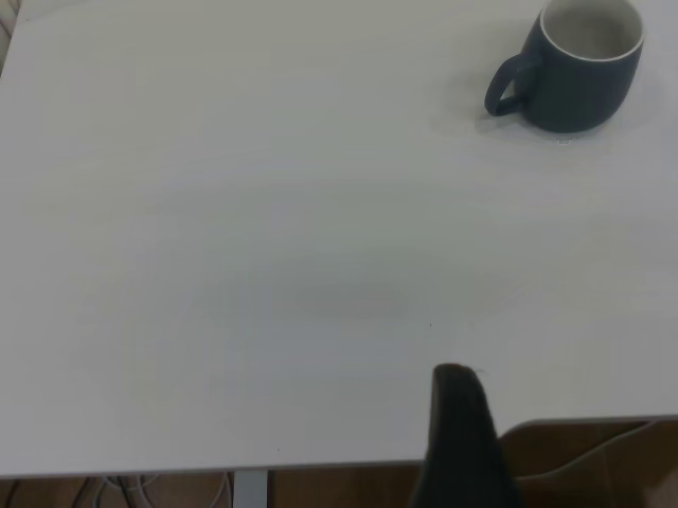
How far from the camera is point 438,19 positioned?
2.055 ft

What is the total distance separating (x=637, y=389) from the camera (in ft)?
1.512

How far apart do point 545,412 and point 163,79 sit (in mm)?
436

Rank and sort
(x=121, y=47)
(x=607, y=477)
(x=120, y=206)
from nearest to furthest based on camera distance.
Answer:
1. (x=120, y=206)
2. (x=121, y=47)
3. (x=607, y=477)

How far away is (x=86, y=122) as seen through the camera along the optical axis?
58.2cm

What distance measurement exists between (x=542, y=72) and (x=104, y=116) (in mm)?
376

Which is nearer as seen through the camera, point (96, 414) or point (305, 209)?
point (96, 414)

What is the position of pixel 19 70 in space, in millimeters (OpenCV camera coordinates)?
(-304, -179, 611)

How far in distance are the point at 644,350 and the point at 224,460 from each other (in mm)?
308

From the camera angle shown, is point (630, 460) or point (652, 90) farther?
point (630, 460)

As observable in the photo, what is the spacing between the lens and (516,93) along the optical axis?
54.8cm

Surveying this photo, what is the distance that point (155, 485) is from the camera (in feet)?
3.912

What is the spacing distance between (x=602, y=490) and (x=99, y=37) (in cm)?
106.8

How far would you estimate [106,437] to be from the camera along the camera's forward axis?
45.3cm

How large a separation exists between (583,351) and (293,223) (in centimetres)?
24.2

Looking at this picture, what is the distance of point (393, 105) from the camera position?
1.909 feet

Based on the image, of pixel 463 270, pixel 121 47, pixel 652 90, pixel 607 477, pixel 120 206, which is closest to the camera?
pixel 463 270

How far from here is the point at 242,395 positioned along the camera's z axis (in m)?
0.464

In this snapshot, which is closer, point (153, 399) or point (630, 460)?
point (153, 399)

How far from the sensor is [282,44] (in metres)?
0.618

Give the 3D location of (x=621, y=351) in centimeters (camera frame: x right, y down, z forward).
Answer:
(19.9, 6.5, 47.4)

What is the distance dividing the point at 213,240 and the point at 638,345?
33.2 cm

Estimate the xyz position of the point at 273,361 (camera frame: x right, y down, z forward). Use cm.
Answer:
(-5.3, 7.3, 47.5)
